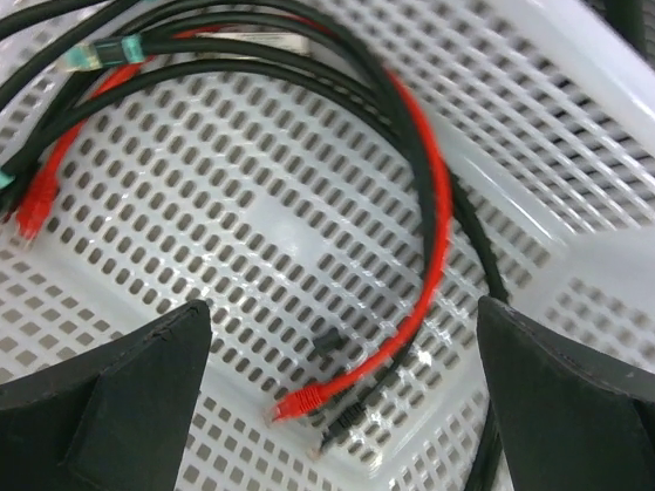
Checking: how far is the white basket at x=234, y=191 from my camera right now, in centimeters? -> 25.3
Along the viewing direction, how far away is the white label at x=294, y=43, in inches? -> 9.2
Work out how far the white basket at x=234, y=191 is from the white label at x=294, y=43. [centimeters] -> 8.3
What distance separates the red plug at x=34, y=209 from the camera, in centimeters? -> 23.8
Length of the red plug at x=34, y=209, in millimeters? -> 37
